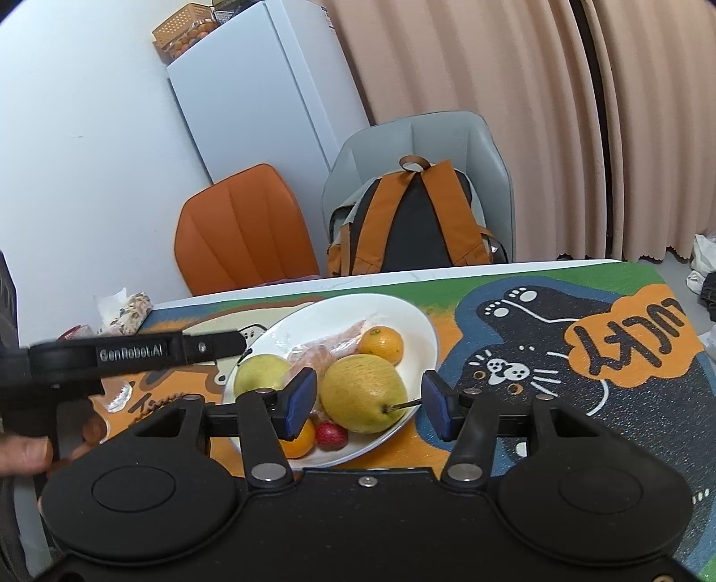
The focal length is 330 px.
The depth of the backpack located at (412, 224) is 64.8 centimetres.
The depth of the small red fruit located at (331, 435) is 23.3 centimetres.
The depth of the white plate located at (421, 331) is 28.9 centimetres.
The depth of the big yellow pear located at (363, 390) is 21.2 centimetres.
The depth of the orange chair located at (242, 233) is 107.1 centimetres.
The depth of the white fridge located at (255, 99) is 90.8 centimetres.
